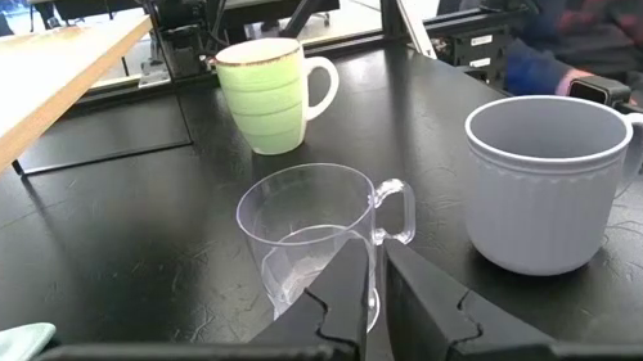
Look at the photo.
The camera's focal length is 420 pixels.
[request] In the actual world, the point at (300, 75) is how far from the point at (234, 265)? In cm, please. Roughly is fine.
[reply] Approx. 21cm
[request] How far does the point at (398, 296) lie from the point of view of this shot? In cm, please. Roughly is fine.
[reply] Approx. 8cm
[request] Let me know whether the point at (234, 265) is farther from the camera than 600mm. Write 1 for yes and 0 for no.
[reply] 0
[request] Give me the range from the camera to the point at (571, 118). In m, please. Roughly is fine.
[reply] Approx. 0.25m
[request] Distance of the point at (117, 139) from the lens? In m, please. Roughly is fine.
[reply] Approx. 0.55m
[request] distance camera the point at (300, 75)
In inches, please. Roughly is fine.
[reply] Approx. 16in
